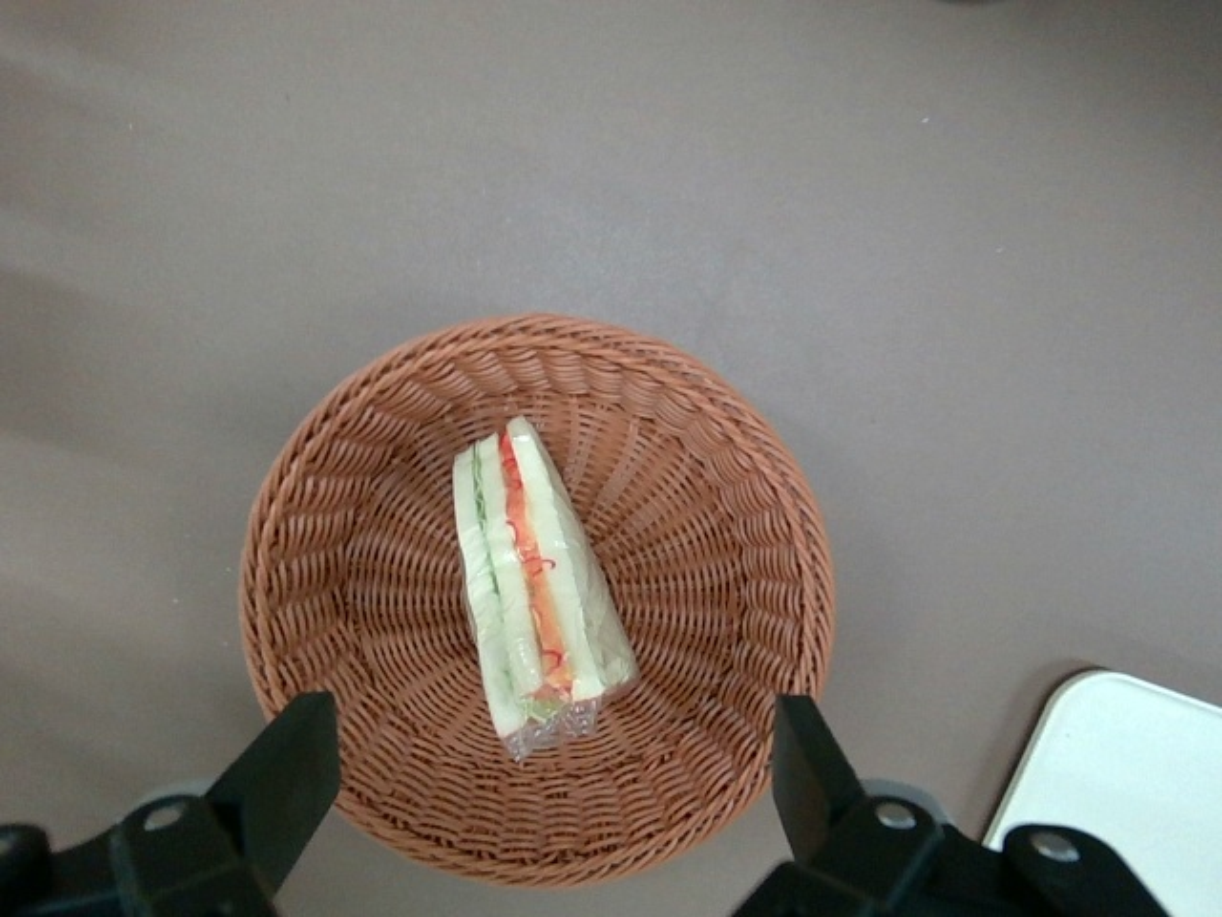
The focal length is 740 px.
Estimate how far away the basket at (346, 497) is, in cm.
36.7
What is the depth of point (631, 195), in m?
0.387
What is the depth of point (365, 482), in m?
0.389
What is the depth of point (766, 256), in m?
0.392
